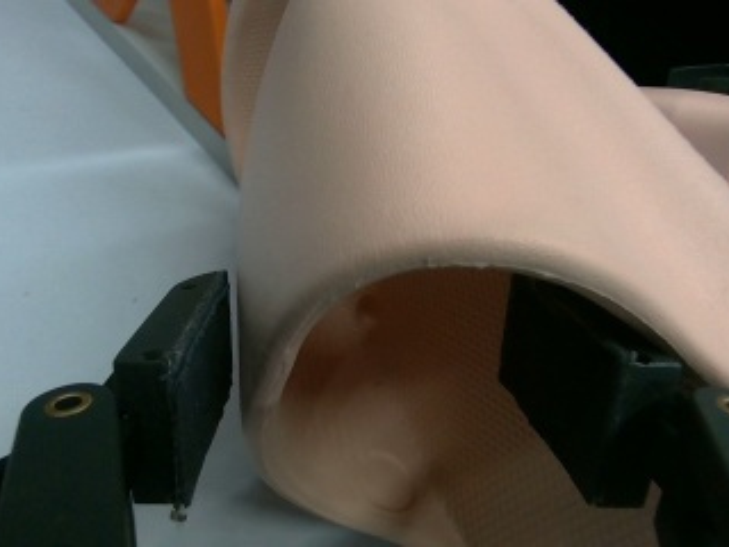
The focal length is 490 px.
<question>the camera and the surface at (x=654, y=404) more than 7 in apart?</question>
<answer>no</answer>
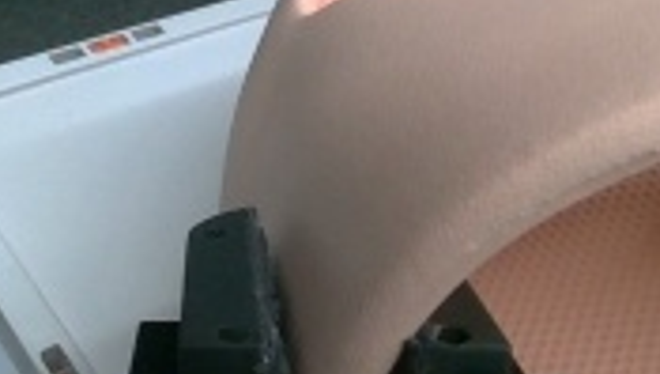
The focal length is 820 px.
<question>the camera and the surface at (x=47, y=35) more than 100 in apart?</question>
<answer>no</answer>
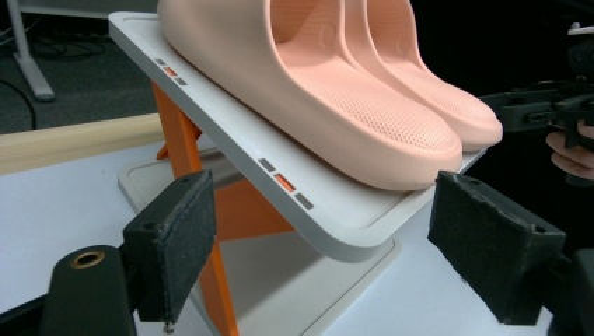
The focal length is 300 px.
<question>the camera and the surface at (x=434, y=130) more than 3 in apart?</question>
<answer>yes</answer>
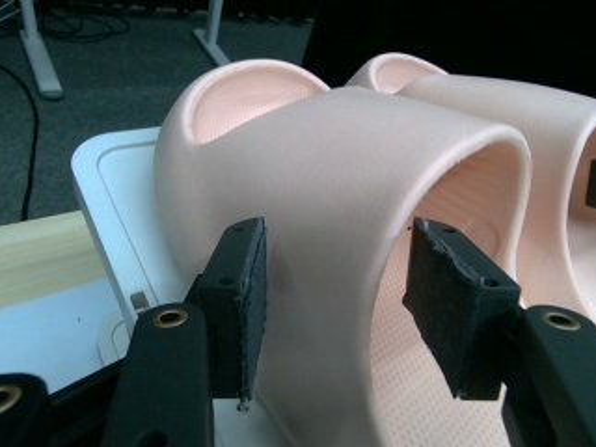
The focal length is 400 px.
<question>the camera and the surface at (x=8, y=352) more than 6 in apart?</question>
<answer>yes</answer>
